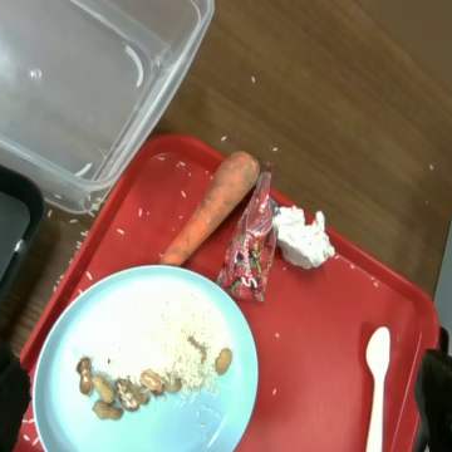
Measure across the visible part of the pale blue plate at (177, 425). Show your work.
Actual size: about 18.2 cm
Edge pixels: (39, 359), (256, 359)
Size in pixels = 256 - 39 = 217 px
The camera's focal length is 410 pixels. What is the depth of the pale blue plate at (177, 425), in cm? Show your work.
Distance from the camera = focal length * actual size / size in pixels = 410 * 18.2 / 217 = 34.4 cm
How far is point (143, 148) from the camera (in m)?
0.363
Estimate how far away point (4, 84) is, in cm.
33.0
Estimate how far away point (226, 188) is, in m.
0.359
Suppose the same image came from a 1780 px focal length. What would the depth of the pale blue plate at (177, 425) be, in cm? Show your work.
Distance from the camera = focal length * actual size / size in pixels = 1780 * 18.2 / 217 = 149.3 cm
